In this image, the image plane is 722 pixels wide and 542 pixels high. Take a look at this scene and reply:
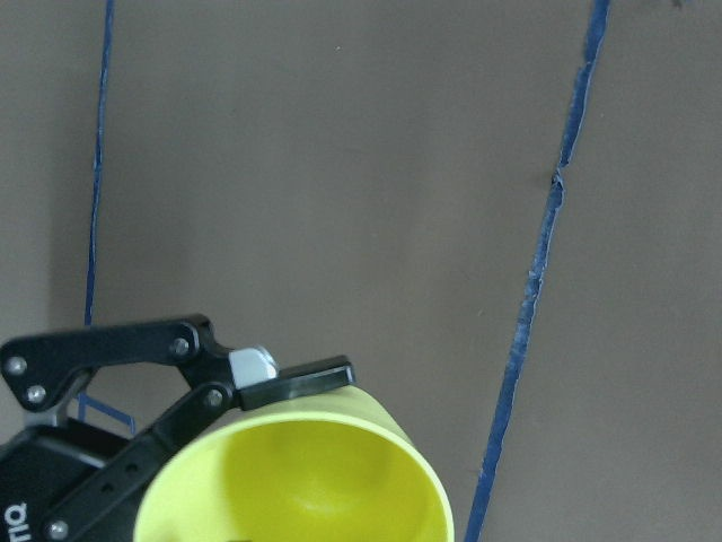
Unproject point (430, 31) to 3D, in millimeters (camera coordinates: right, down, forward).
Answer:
(44, -154, 338)

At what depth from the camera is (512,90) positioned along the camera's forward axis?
32.0 centimetres

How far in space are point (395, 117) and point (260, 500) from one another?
25.5cm

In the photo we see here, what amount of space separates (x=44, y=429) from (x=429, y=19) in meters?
0.309

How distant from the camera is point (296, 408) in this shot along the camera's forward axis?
157 mm

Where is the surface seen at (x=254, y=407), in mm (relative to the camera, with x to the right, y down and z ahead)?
(-34, 44, 166)

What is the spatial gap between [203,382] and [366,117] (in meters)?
0.247

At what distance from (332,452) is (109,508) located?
77 millimetres

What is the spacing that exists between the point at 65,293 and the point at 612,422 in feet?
1.631

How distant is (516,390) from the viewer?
0.338m

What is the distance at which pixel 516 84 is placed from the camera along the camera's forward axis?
31.9cm

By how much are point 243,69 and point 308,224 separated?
0.132 meters

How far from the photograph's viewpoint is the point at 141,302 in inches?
18.75

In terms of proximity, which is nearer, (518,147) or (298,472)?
(298,472)

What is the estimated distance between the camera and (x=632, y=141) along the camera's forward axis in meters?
0.296

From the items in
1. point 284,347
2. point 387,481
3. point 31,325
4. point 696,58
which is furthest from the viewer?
point 31,325

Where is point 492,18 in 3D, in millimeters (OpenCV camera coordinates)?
(80, -154, 321)

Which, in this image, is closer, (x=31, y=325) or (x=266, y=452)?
(x=266, y=452)

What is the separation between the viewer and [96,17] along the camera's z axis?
18.28 inches

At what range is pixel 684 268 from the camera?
0.955 ft

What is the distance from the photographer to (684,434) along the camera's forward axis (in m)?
0.300

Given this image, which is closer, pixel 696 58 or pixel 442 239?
pixel 696 58

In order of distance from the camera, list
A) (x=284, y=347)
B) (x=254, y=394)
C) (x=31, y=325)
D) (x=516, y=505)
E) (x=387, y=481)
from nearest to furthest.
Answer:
1. (x=254, y=394)
2. (x=387, y=481)
3. (x=516, y=505)
4. (x=284, y=347)
5. (x=31, y=325)
